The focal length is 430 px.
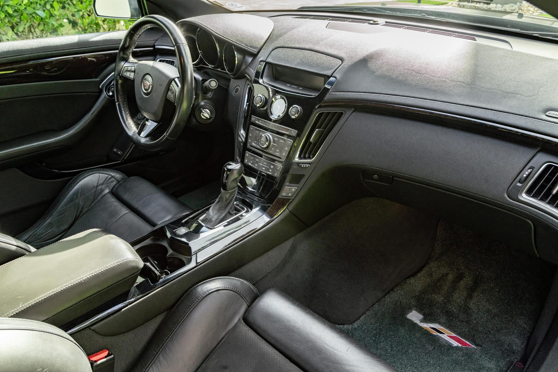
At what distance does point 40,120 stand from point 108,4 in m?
0.67

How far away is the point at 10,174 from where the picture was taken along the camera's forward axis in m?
1.87

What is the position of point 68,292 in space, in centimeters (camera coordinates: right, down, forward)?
(-48, 24, 98)

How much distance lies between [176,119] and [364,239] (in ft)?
3.07

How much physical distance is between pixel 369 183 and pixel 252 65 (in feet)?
2.16

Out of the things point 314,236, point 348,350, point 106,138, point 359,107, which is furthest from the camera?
point 106,138

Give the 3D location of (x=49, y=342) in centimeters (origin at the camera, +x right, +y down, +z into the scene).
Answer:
(-36, 24, 67)

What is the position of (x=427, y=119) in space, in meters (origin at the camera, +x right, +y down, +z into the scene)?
(0.43, -0.19, 1.25)

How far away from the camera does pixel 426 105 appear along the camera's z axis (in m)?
1.23

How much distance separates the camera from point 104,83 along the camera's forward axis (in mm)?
2139

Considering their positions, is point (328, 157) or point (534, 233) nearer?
point (534, 233)

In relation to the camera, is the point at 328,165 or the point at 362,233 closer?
the point at 328,165

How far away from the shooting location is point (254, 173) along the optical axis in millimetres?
1683

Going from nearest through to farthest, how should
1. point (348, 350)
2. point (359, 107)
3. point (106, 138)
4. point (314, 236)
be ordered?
point (348, 350)
point (359, 107)
point (314, 236)
point (106, 138)

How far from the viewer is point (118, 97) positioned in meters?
1.79

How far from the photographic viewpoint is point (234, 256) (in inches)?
59.0

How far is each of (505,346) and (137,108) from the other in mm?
1941

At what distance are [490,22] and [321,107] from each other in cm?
64

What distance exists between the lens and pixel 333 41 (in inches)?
61.0

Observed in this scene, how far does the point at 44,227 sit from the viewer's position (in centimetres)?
178

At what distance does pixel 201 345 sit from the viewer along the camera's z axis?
1.16 m

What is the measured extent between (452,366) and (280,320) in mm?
777

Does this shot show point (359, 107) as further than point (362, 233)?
No
